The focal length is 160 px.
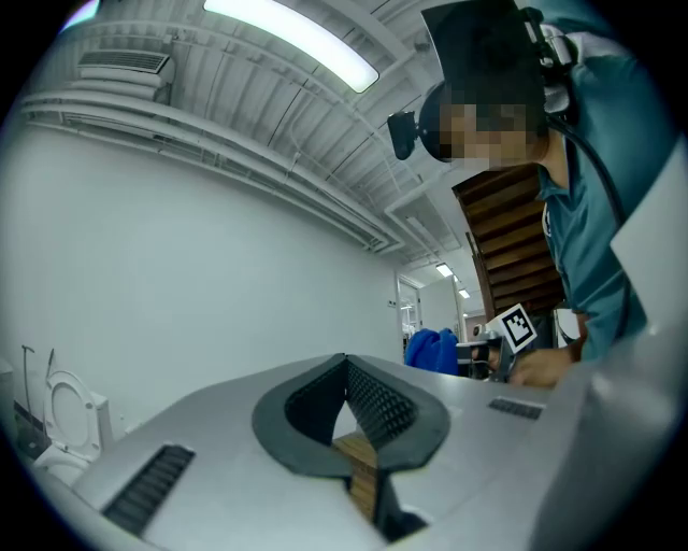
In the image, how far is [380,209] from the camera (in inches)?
81.95

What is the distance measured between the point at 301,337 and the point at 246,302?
54.4 cm

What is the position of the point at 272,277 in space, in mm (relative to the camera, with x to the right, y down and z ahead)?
(-633, 22, 1341)

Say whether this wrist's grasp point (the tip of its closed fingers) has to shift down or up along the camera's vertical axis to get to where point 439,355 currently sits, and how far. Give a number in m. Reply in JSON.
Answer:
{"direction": "down", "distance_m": 0.071}

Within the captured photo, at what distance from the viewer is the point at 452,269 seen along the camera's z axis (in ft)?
10.097

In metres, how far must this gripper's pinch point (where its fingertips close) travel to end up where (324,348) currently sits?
1.500

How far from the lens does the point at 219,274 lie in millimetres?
1057

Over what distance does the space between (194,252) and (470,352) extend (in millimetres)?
1564

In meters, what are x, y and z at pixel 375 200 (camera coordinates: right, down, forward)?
(0.387, -0.943, 1.946)

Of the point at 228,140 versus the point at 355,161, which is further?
the point at 355,161

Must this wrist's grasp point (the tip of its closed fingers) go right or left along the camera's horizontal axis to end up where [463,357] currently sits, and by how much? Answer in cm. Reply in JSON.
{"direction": "right", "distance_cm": 17.5}

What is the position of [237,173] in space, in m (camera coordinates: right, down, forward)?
(-1.002, -0.934, 1.197)

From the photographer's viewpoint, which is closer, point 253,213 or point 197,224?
point 197,224

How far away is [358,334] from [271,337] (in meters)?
0.961

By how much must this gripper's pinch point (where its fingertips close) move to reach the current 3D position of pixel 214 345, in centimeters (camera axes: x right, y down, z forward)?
(-91.7, 44.4, 78.4)

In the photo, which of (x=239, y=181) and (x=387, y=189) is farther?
(x=387, y=189)

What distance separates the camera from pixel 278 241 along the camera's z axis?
1.474 metres

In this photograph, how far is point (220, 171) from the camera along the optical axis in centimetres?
108.9

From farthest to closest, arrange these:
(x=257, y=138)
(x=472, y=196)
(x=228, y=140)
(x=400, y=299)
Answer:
(x=400, y=299) > (x=472, y=196) > (x=257, y=138) > (x=228, y=140)

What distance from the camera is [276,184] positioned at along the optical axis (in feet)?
4.754

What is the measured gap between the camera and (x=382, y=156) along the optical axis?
1403 mm

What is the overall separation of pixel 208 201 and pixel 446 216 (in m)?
2.608

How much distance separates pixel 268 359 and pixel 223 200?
1431mm

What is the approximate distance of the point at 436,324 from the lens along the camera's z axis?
2543mm

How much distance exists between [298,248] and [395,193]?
4.336 feet

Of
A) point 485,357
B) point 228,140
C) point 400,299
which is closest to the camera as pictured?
point 485,357

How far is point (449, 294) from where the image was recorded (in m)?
2.504
